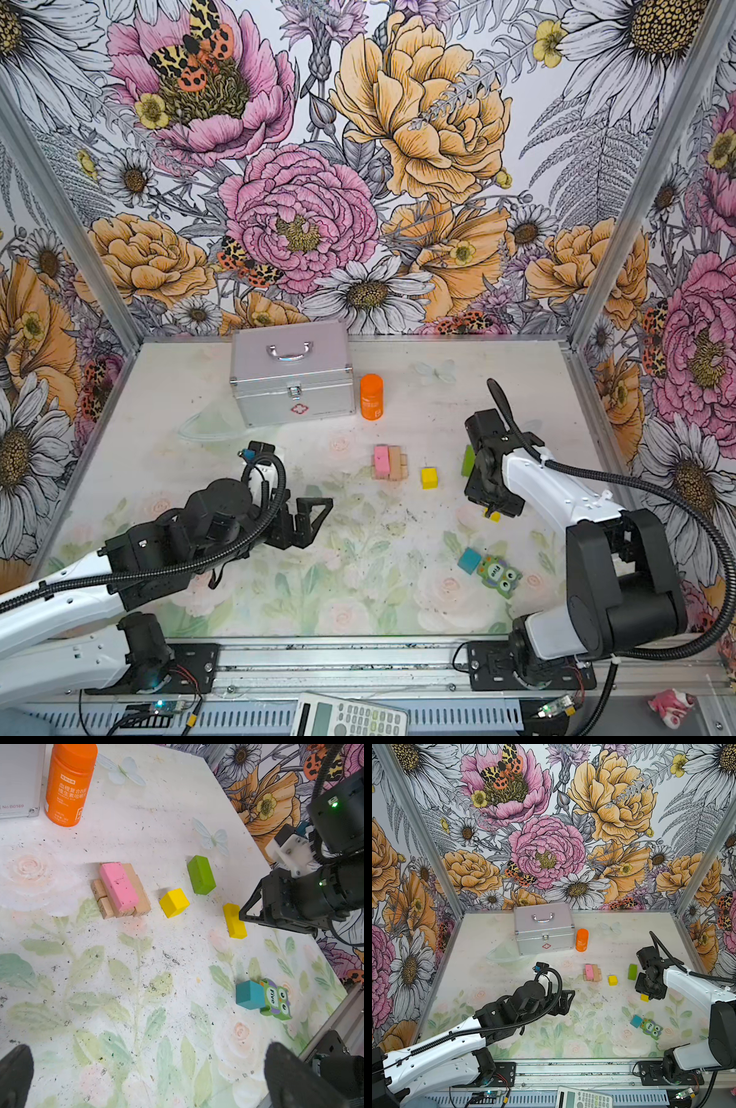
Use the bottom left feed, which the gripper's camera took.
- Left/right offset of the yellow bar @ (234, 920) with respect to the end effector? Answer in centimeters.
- right by 15.7 cm
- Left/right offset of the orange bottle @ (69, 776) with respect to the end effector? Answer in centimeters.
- left by 9.8 cm
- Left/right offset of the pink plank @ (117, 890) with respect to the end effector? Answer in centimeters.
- left by 3.9 cm
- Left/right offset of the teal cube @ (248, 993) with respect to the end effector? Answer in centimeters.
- right by 15.2 cm
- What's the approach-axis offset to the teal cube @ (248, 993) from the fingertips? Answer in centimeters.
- 21.7 cm
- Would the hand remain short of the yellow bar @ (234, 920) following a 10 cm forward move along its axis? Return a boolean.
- true
